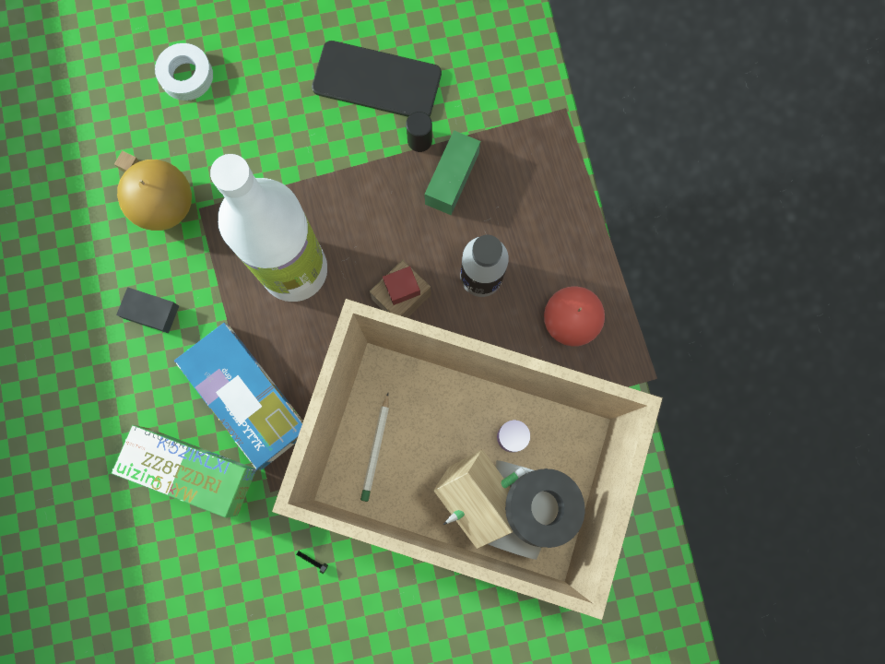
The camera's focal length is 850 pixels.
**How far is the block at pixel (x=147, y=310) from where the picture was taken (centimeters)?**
92.5 centimeters

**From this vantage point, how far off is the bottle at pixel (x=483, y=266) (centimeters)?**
85.3 centimeters

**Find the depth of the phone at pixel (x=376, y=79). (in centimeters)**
98.9 centimeters

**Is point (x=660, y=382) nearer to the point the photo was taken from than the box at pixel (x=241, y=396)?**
no

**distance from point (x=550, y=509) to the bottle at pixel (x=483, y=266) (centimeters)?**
25.2 centimeters

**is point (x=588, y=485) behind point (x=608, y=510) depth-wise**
yes

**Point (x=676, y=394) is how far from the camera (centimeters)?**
180.8 centimeters

